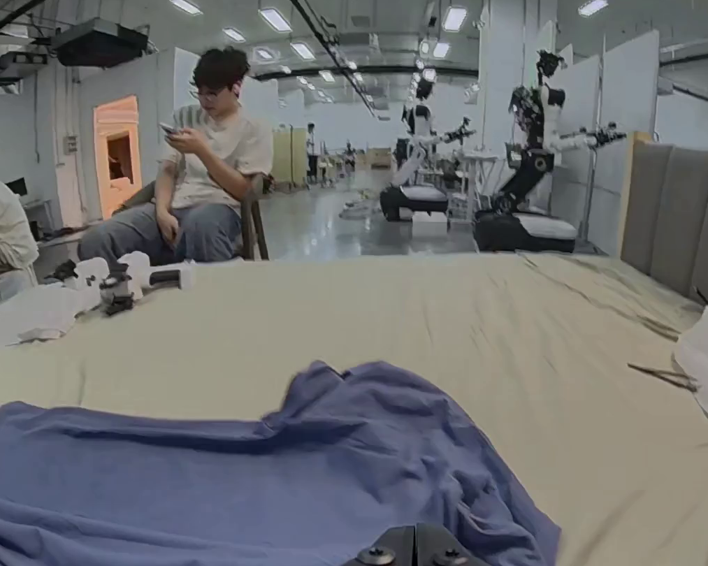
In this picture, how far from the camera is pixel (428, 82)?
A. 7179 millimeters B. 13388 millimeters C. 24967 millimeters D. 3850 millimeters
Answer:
D
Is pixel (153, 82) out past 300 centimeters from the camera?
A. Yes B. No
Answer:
A
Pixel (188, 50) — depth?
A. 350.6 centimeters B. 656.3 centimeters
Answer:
B
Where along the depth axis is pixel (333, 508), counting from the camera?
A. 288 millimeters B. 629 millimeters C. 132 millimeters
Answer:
A
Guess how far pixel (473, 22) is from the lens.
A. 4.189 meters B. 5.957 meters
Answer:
B
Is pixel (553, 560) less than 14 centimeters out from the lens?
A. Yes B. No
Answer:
B
